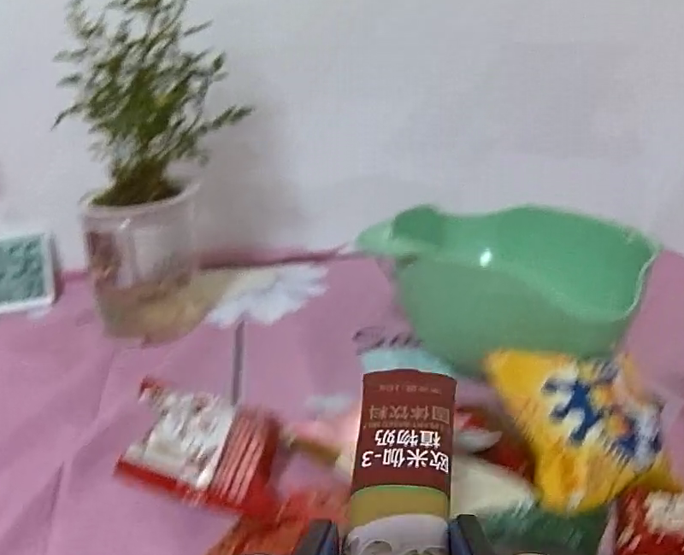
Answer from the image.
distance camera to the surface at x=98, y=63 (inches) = 16.9
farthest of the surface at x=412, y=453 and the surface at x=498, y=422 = surface at x=498, y=422
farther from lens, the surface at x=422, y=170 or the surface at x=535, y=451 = surface at x=422, y=170
